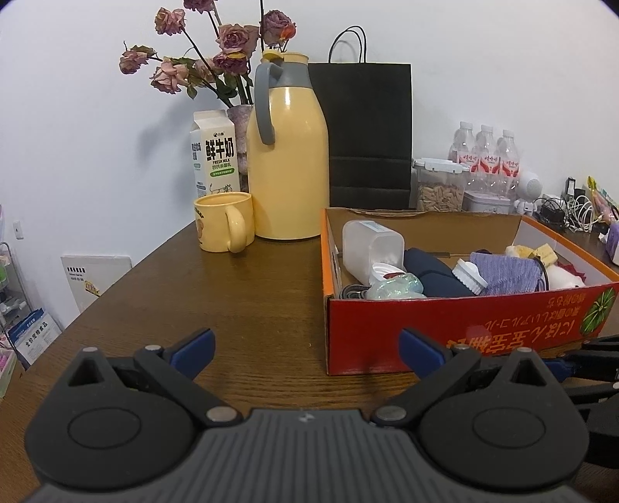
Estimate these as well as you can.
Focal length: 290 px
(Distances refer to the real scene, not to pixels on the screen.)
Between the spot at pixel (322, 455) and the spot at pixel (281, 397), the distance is 15.8 centimetres.
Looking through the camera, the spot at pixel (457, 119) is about 57.6 centimetres away.
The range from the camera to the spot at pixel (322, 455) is 4.6 centimetres.
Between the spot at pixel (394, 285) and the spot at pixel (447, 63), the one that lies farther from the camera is the spot at pixel (447, 63).
